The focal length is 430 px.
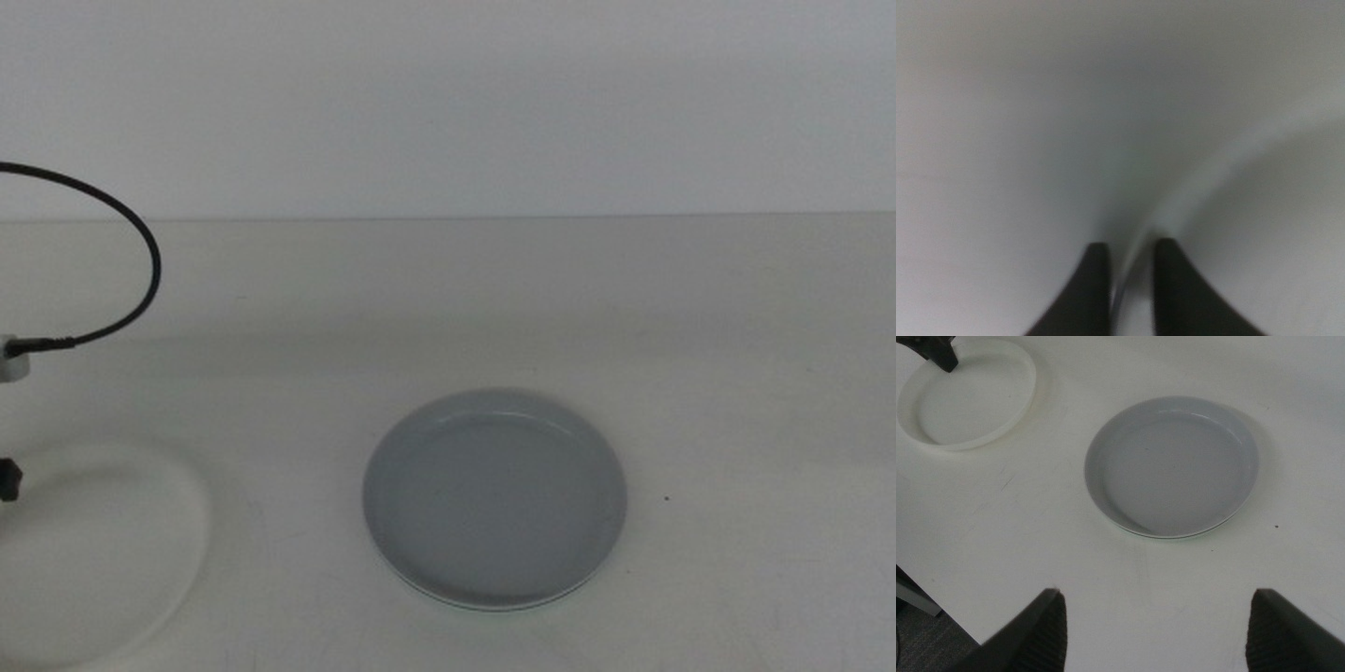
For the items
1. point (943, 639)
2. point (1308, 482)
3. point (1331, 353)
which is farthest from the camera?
point (943, 639)

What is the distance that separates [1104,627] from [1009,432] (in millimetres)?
273

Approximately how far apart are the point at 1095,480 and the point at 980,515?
13.5 centimetres

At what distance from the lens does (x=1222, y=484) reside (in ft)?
1.463

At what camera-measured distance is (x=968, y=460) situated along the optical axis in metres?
0.523

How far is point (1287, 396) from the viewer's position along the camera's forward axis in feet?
1.613

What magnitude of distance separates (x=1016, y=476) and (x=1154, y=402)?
0.599ft

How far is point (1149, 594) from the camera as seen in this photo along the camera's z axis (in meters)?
0.404

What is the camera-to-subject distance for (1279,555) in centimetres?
40.3

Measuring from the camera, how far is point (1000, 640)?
8.7cm

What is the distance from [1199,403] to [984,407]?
10.82 inches

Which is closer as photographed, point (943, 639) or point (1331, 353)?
point (1331, 353)

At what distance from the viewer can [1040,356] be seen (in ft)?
1.941

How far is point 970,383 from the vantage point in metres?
0.585

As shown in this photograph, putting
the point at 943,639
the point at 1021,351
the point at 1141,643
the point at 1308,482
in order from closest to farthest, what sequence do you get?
the point at 1141,643 < the point at 1308,482 < the point at 1021,351 < the point at 943,639

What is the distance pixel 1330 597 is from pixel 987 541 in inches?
13.44

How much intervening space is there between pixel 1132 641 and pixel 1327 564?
19.3 centimetres

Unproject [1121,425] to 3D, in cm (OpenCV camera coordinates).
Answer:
(0.1, -9.2, 50.0)

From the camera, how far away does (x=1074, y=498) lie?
0.470 metres

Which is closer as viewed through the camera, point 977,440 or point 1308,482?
point 1308,482

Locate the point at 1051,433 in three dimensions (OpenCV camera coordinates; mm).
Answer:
(-83, -85, 522)

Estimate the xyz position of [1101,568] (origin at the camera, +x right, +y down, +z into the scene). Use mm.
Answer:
(-19, 64, 424)

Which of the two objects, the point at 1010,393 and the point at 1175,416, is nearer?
the point at 1175,416
